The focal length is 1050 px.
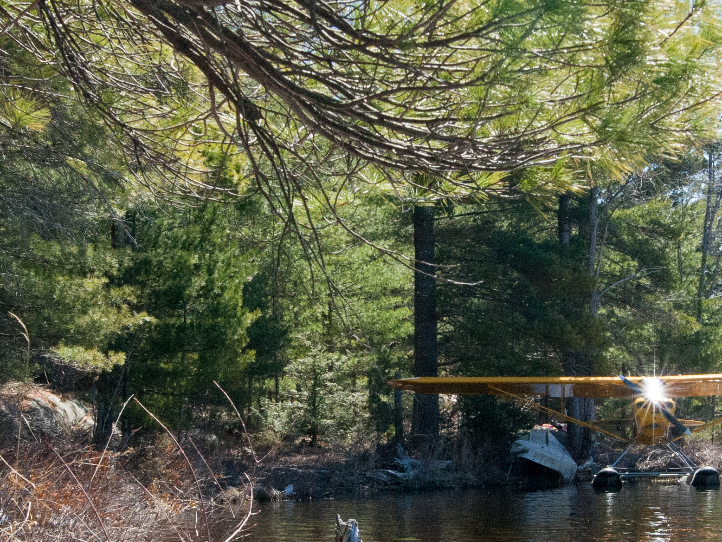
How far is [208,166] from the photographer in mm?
6012

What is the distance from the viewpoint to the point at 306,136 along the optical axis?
17.9 feet

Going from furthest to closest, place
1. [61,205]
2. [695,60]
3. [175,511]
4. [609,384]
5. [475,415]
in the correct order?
1. [475,415]
2. [609,384]
3. [61,205]
4. [175,511]
5. [695,60]

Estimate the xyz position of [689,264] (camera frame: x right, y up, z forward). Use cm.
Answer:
(1247, 26, 3858)

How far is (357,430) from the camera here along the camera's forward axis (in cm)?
2656

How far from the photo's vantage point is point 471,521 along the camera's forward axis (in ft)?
57.9

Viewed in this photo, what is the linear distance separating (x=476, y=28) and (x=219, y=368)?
17.4m

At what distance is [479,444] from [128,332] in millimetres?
11098

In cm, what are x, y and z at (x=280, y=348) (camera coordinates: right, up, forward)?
(-187, -186, 2543)

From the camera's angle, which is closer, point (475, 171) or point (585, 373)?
point (475, 171)

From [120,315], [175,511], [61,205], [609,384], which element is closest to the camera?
[175,511]

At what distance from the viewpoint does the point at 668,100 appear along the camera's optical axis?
4.18m

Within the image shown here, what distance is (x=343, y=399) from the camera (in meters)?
25.9

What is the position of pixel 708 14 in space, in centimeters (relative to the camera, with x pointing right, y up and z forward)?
(136, 100, 399)

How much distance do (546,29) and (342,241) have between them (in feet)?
65.4

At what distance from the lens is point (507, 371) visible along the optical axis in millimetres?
27175

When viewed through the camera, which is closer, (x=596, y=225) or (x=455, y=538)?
(x=455, y=538)

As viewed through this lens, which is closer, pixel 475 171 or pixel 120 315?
pixel 475 171

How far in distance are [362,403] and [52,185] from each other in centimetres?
1356

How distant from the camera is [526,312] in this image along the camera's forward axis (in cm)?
2736

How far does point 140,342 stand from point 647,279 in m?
16.8

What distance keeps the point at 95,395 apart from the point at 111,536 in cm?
1296

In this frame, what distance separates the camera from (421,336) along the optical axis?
27.0m
